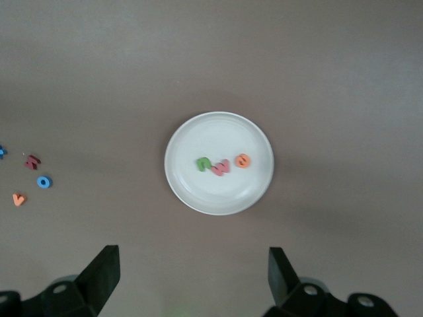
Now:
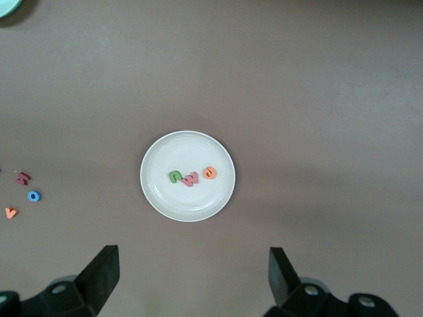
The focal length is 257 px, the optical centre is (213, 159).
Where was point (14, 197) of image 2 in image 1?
[22, 183]
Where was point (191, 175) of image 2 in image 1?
[222, 163]
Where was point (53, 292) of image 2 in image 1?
on the gripper
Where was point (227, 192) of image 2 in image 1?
[261, 183]
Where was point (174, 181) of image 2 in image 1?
[202, 169]
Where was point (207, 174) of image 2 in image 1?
[240, 162]
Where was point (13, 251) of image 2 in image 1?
[21, 241]
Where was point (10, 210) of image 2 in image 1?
[18, 196]
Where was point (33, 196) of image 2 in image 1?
[43, 182]
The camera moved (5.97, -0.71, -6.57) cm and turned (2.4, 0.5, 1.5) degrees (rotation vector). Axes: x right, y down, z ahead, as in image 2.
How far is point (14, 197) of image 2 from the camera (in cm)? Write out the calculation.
In image 1: (22, 183)
Lens distortion: small
With the camera's turn undone = (22, 183) rotated by (-2.4, -0.5, -1.5) degrees = (18, 199)
Disparity in x = 18 - 14 = 4 px, too small to triangulate
Depth ~ 58.2 cm
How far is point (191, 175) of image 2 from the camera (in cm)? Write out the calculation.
In image 1: (222, 163)
Lens distortion: small
With the camera's turn undone = (222, 163) rotated by (-2.4, -0.5, -1.5) degrees = (220, 174)
Disparity in x = 220 - 191 = 29 px
Pixels from centre = 220 - 213 = 7 px
Depth = (focal length * move right - pixels from centre * move ahead) / disparity = (257 * 5.97 - 7 * (-6.57)) / 29 = (1534.29 - (-45.99)) / 29 = 1580.28 / 29 = 54.5 cm
